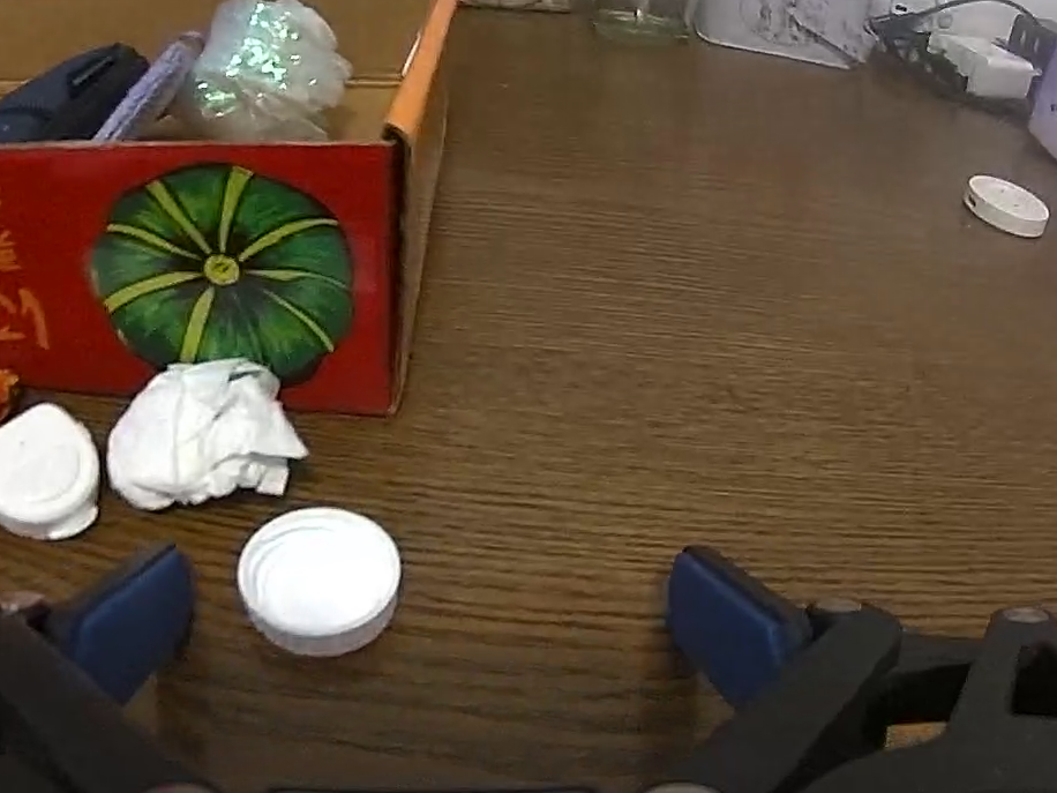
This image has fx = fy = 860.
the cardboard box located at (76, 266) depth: 7 inches
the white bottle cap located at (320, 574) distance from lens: 6 inches
